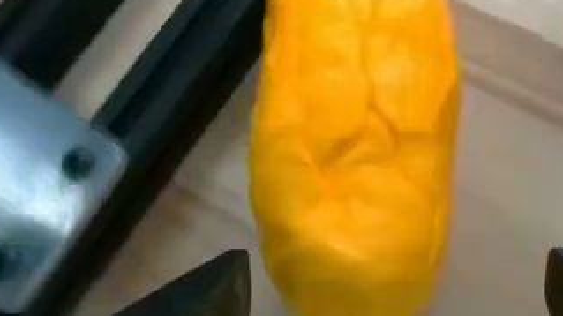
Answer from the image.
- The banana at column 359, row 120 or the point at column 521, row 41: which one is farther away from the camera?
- The point at column 521, row 41
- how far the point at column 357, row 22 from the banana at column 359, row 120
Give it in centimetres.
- 2.3 centimetres
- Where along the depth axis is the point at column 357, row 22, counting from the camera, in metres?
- 0.123 metres
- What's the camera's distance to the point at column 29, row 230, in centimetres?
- 15.5 centimetres
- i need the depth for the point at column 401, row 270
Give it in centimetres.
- 10.8 centimetres
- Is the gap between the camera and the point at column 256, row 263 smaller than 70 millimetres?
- No
